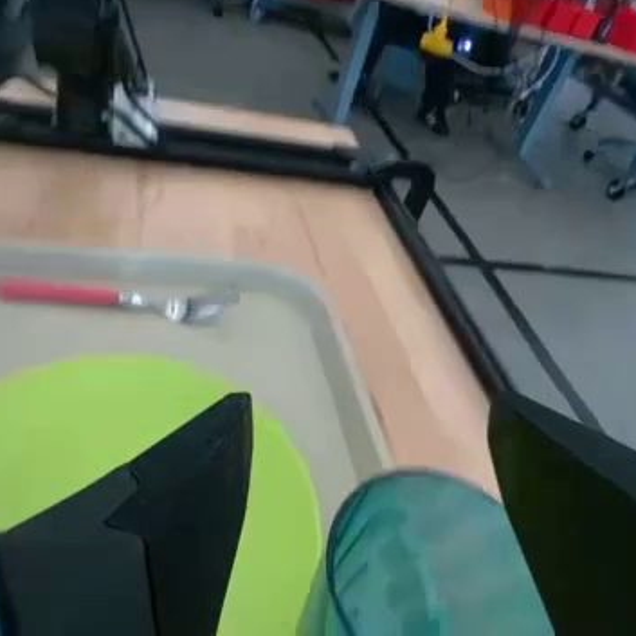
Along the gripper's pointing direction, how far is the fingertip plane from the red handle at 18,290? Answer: ~33.6 cm
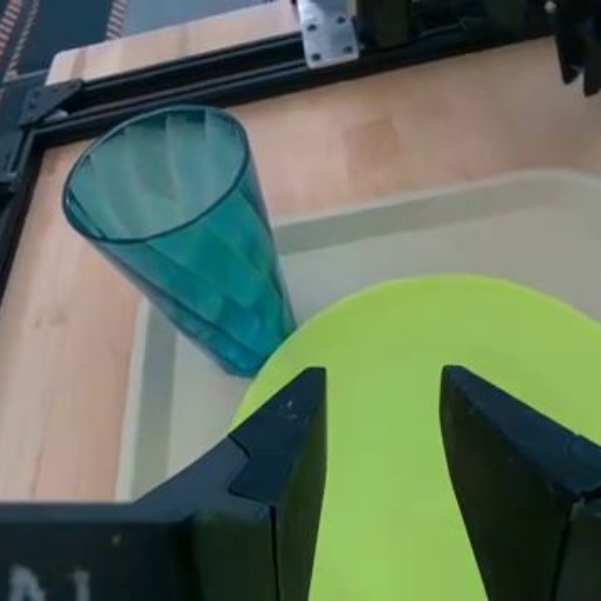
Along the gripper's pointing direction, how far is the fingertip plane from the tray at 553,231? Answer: ~27.5 cm
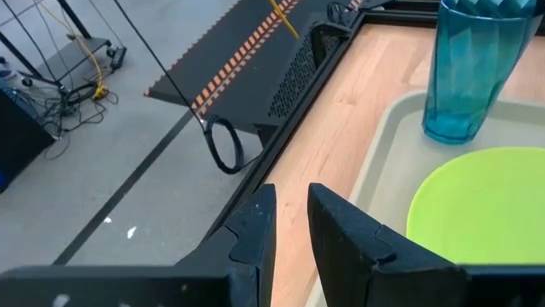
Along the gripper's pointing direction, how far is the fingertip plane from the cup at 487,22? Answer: ~21.1 cm
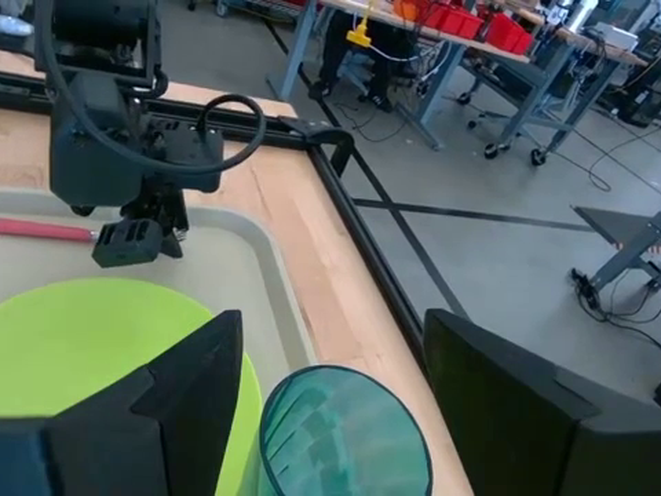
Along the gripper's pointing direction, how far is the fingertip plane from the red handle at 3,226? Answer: ~32.3 cm
